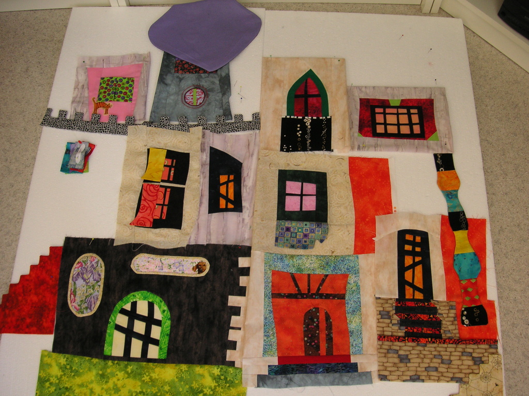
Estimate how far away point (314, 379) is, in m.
1.282
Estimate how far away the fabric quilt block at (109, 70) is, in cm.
159.2
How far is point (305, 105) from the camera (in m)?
1.668
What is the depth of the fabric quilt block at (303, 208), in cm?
145.1
